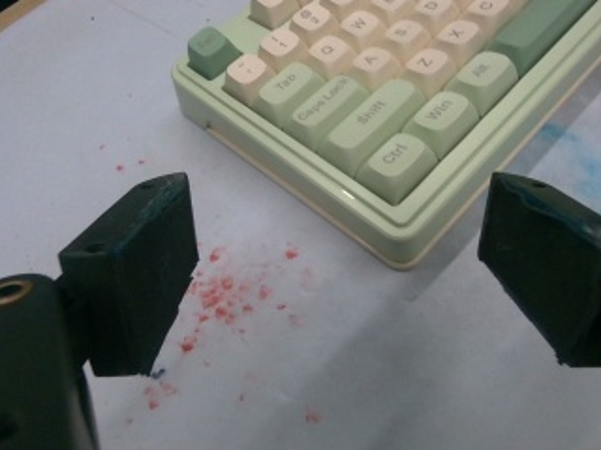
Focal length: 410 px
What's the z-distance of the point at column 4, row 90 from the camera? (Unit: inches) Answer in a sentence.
The distance from the camera to the point at column 4, row 90 is 11.1 in.
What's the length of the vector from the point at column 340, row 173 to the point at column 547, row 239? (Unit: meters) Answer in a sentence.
The estimated distance from the point at column 547, row 239 to the point at column 340, row 173 is 0.074 m.
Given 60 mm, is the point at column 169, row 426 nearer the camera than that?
no
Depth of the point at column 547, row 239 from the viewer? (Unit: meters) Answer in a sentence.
The distance between the lens and the point at column 547, row 239 is 0.079 m.
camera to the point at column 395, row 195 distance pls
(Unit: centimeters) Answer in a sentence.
Looking through the camera, the point at column 395, row 195 is about 13.1 cm away.
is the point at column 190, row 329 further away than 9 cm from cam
yes
